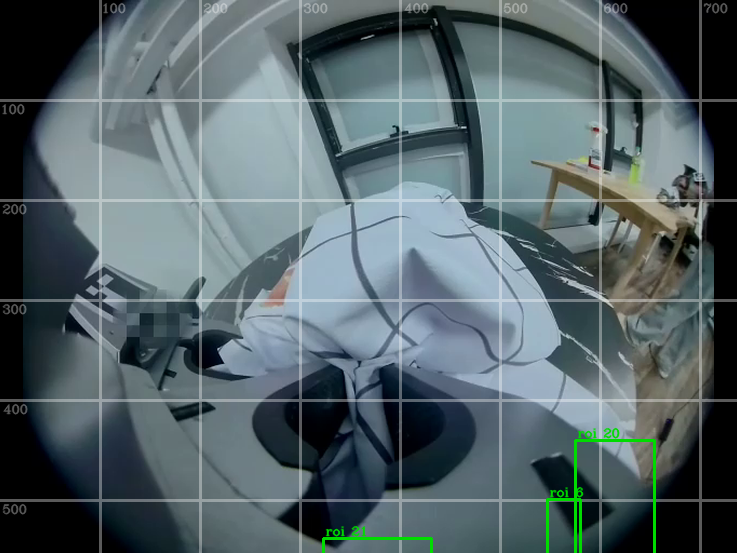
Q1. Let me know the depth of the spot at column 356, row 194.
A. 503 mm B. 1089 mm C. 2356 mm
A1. B

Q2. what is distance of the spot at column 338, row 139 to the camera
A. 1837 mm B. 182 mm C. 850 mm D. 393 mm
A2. C

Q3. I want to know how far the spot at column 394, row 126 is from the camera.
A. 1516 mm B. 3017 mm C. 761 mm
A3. C

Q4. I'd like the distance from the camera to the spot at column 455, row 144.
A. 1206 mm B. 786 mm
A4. B

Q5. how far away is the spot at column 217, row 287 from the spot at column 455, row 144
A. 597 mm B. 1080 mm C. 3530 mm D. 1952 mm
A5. D

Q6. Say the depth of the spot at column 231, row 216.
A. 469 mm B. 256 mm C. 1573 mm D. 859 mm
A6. D

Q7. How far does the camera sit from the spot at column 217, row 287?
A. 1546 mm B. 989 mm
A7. B

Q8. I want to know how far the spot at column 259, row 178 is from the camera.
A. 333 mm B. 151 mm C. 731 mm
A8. C

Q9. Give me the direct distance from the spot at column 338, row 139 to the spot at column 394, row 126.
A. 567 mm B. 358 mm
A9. B

